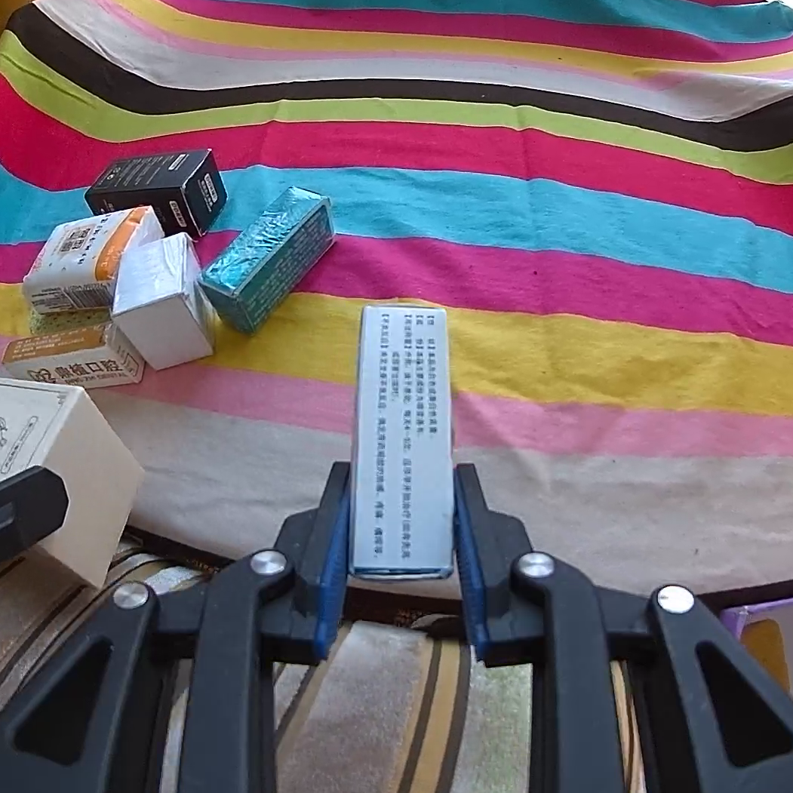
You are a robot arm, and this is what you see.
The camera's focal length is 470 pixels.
Can you work out the 3D position of the tissue pack relative to the camera? Please use x right, y down, z forward and give the numbers in inches.
=> -5.9, -1.8, 7.2
